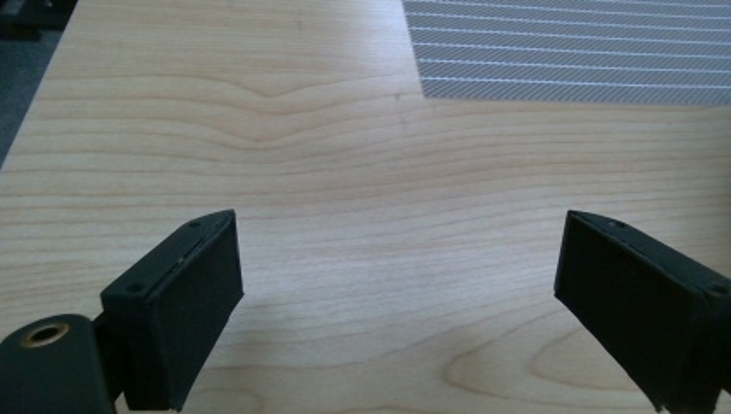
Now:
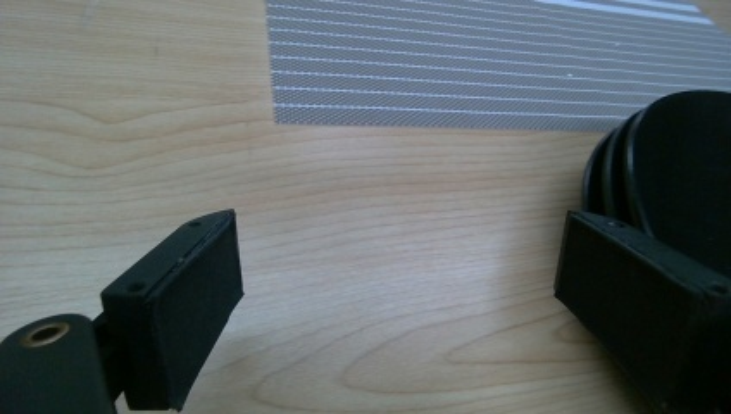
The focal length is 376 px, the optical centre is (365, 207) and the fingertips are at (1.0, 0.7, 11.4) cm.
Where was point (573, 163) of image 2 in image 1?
out of view
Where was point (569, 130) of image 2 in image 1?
out of view
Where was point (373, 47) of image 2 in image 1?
[514, 16]
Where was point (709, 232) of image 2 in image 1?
out of view
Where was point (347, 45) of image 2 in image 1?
[485, 15]
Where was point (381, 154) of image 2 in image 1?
[538, 130]
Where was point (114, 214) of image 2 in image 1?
[286, 186]
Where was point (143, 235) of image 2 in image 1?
[316, 208]
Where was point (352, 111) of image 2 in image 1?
[501, 84]
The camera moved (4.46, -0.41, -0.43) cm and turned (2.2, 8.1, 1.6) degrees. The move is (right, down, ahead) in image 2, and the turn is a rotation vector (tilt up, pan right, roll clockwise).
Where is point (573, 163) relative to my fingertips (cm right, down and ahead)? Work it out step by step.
In image 1: out of view, so can't triangulate
Estimated depth: about 21.3 cm
Right of the camera = (x - centre x) * depth / focal length = (573 - 365) * 21.3 / 376 = 11.8 cm
Down from the camera = (y - centre y) * depth / focal length = (163 - 207) * 21.3 / 376 = -2.5 cm
From the fingertips = (right, down, depth) - fingertips = (11.8, -2.5, 21.3) - (1.0, 0.7, 11.4) = (10.8, -3.2, 9.9) cm
Would closing now pinch that exact spot? no
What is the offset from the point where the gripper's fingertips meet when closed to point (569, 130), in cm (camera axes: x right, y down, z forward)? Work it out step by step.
In image 1: out of view, so can't triangulate
Estimated depth: about 22.9 cm
Right of the camera: about 12.6 cm
Down from the camera: about -4.7 cm
From the fingertips = (right, down, depth) - fingertips = (12.6, -4.7, 22.9) - (1.0, 0.7, 11.4) = (11.6, -5.4, 11.5) cm
Would closing now pinch that exact spot? no
